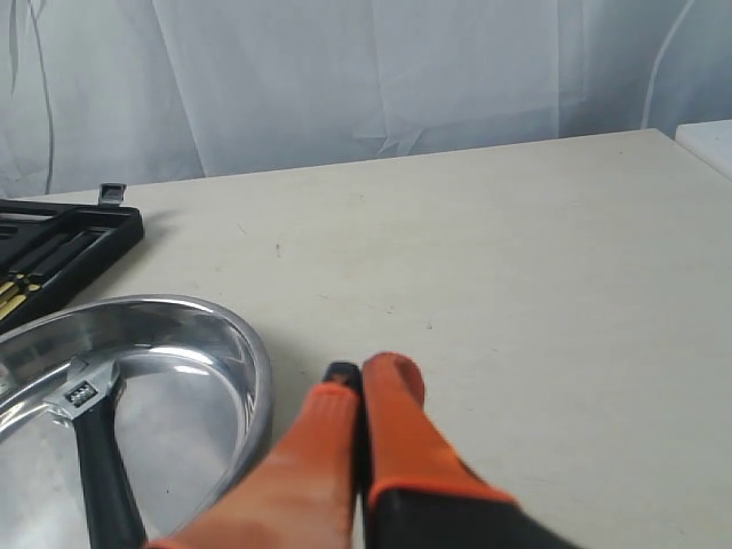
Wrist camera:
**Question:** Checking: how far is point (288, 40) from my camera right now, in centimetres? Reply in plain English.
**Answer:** It's 66.7 cm away.

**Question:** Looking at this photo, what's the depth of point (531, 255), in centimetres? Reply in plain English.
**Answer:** Its depth is about 47.6 cm.

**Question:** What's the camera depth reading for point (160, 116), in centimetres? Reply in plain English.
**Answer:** Around 71.0 cm.

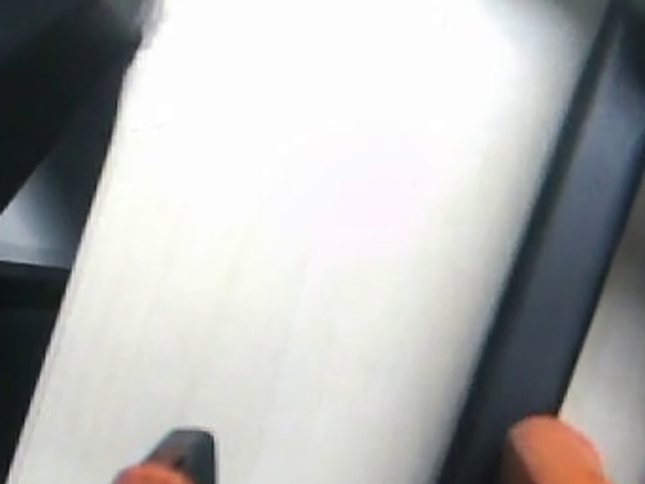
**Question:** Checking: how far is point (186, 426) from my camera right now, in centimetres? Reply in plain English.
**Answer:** It's 18.1 cm away.

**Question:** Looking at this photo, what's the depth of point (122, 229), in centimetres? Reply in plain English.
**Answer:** Its depth is about 18.8 cm.

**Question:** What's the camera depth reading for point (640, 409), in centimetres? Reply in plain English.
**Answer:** Around 17.2 cm.

